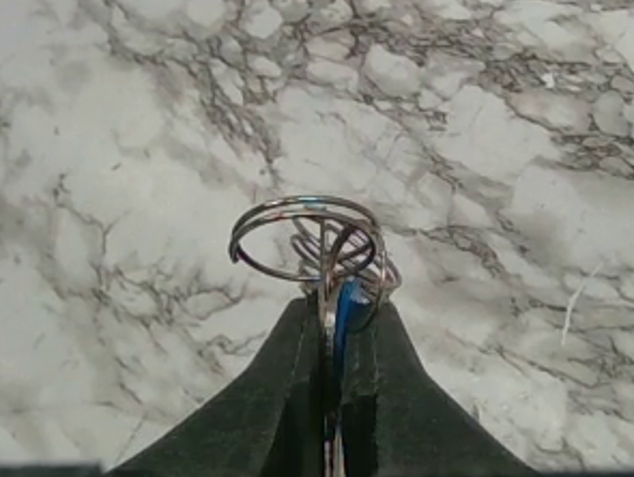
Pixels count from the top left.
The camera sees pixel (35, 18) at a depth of 56.3cm.
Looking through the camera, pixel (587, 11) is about 41.6cm away.
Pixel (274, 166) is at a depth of 44.7cm.
